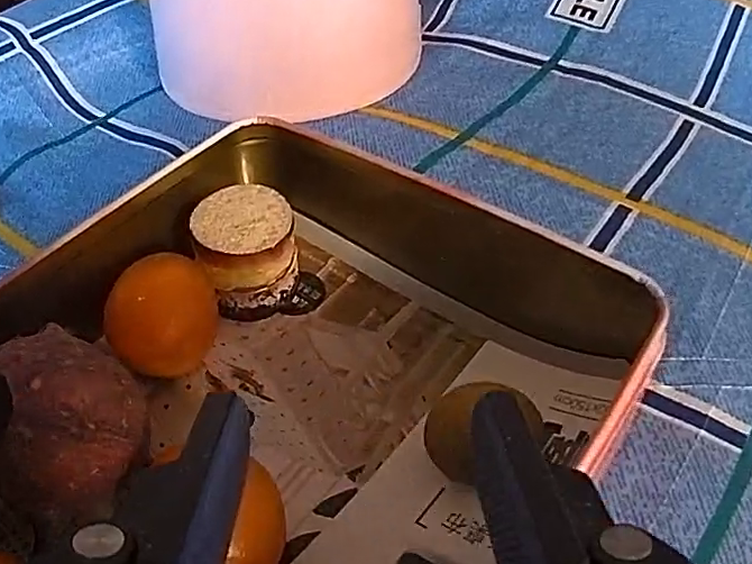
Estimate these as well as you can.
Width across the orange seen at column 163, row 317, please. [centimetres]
approximately 3.4 cm
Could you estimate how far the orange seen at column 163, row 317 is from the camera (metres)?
approximately 0.187 m
